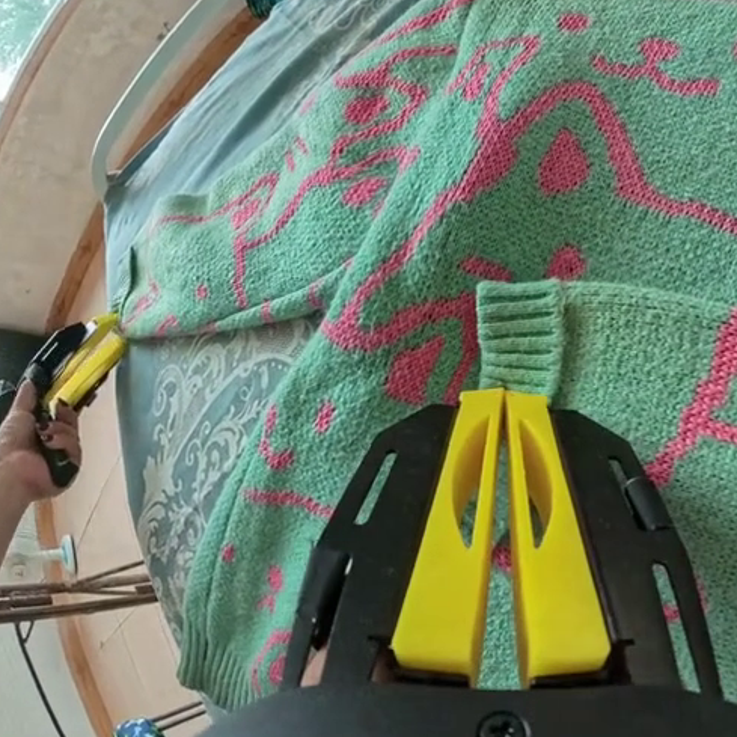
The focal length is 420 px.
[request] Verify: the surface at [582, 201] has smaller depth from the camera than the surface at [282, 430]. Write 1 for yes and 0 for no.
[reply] 1
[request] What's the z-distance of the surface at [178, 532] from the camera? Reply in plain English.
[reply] Its depth is about 0.417 meters.
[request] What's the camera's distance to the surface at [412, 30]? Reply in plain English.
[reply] It's 0.278 meters away.
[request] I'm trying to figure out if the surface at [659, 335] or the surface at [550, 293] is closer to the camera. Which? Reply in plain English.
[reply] The surface at [659, 335] sits closer.
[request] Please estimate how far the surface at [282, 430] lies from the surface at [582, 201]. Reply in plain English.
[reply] It comes to 0.227 meters.
